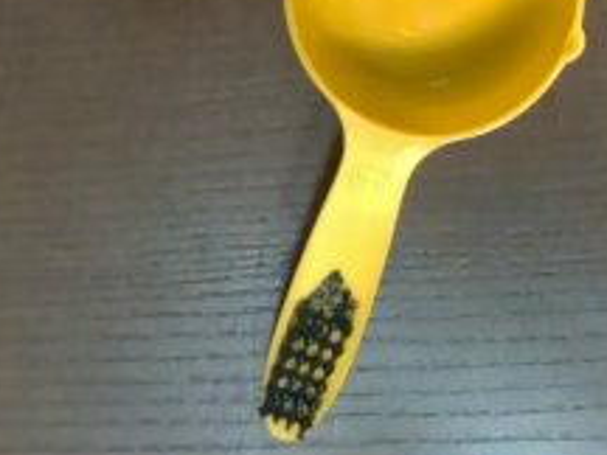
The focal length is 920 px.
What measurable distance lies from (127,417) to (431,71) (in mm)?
122

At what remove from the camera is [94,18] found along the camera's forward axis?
9.04 inches

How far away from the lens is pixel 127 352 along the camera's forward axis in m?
0.248

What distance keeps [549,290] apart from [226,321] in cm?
8.7

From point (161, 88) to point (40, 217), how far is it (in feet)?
0.150

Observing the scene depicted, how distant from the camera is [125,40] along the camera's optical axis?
0.231 m

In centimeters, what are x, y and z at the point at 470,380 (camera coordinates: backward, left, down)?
(-24.6, -4.6, 4.2)

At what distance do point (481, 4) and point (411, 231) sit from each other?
0.060 meters

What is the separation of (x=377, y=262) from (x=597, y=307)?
0.066 meters

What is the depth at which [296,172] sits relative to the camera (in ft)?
0.774

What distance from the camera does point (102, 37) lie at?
0.231 meters

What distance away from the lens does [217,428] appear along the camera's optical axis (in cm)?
25.2

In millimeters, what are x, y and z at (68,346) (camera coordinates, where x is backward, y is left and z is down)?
(-249, 61, 32)

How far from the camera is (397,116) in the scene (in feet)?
0.688

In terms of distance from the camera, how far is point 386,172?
21.0 cm

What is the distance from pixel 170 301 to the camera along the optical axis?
0.803 ft

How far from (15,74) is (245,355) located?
0.091m

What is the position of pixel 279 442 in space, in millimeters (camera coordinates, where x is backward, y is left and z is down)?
(-252, 6, 59)
